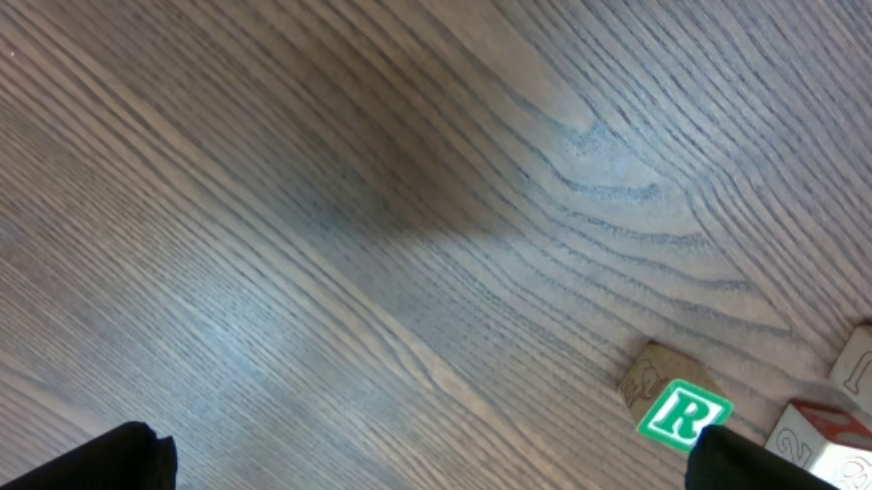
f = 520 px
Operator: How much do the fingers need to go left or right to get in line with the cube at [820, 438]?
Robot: right: 177 millimetres
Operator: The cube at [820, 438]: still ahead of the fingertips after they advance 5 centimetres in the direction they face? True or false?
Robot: true
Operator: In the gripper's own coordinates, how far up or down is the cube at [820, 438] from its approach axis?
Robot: down: 91 millimetres
